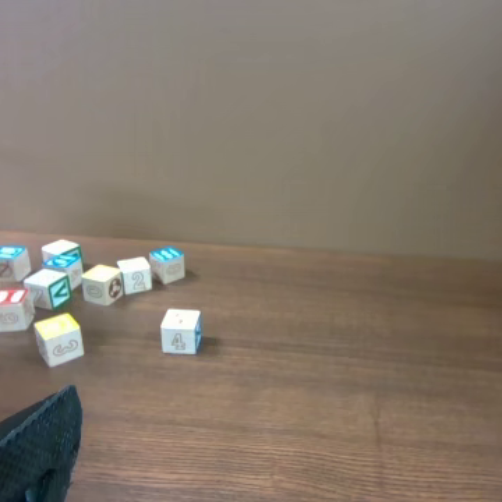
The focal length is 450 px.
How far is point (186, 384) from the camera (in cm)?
37.5
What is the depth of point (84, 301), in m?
0.478
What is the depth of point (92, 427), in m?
0.328
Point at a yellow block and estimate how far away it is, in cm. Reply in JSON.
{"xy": [60, 325], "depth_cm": 38.7}
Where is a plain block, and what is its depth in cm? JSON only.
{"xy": [134, 267], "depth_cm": 49.7}
